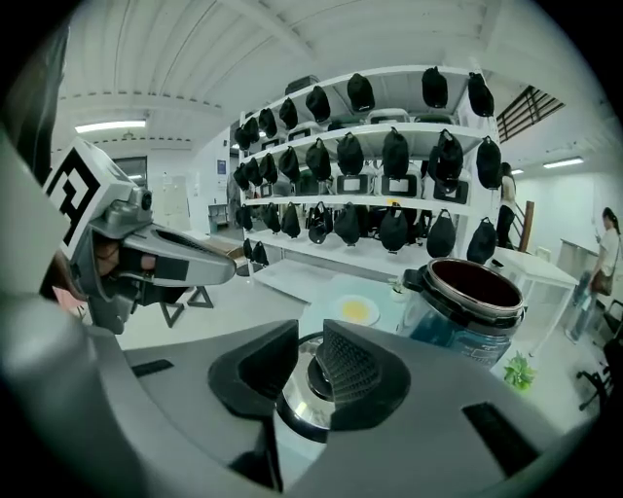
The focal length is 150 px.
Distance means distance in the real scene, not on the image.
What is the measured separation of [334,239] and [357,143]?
0.830 meters

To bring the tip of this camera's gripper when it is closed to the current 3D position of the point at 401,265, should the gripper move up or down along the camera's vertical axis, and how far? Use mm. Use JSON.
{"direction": "down", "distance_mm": 53}

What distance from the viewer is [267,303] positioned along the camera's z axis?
145.2 cm

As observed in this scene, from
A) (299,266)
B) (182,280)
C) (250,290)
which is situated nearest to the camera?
(182,280)

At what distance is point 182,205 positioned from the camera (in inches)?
113.19

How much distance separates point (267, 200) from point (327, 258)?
71.3 centimetres

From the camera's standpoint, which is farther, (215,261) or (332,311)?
(332,311)

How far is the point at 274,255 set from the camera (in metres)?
2.206

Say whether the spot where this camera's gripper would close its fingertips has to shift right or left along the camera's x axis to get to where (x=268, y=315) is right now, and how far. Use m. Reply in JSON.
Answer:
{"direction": "left", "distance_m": 0.390}

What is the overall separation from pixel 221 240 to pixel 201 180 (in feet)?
6.119

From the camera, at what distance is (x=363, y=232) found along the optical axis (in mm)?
2136

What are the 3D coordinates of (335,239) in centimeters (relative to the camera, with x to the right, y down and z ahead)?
(23.5, -8.1, 134.7)

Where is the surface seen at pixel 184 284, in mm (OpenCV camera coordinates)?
(-109, 31, 103)

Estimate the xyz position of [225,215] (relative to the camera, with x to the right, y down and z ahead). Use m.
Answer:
(-2.533, -0.992, 3.988)

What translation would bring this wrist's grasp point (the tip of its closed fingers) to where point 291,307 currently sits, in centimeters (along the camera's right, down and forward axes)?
(-17.9, 54.6, 130.6)

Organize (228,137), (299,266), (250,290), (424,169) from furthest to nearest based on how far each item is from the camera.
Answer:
1. (228,137)
2. (299,266)
3. (250,290)
4. (424,169)

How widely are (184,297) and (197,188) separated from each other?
3.165 meters

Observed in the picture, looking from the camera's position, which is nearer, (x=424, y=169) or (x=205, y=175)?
(x=424, y=169)

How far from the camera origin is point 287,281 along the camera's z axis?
154.4cm

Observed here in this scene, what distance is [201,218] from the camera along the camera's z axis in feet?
10.935

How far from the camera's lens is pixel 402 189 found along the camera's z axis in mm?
827

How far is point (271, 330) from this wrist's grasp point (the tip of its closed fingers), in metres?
0.027

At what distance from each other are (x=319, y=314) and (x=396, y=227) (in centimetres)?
57.9

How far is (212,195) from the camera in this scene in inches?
140.11

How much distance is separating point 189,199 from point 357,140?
410.7 centimetres

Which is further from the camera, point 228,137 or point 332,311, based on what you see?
point 228,137

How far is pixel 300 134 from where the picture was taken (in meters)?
1.057
